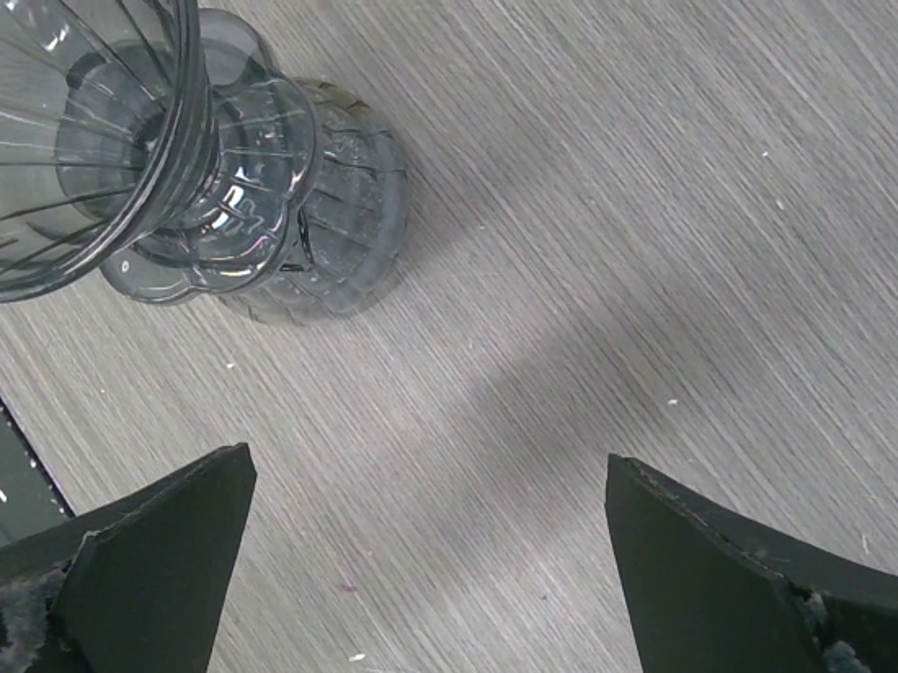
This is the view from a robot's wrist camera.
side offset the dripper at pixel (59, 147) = Left by 11 centimetres.
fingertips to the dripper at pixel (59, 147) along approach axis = 10 centimetres.
